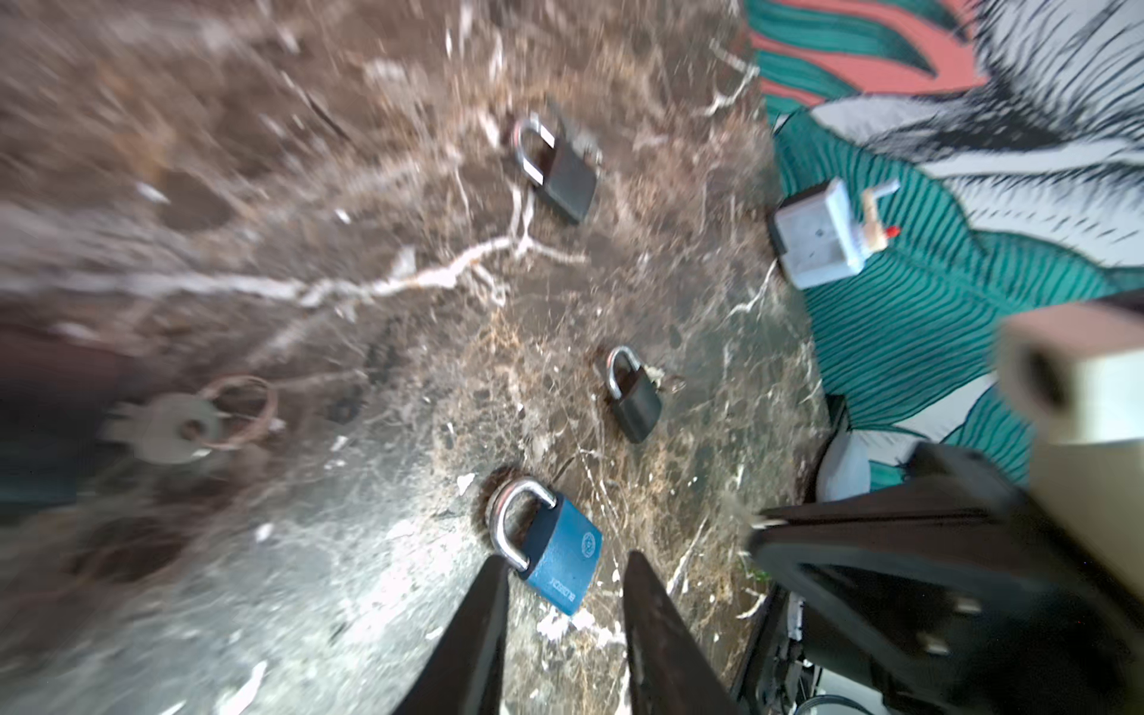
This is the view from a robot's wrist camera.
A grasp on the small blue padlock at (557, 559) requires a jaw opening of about 3.5 cm.
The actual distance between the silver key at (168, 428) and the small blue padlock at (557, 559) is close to 14.0 cm.
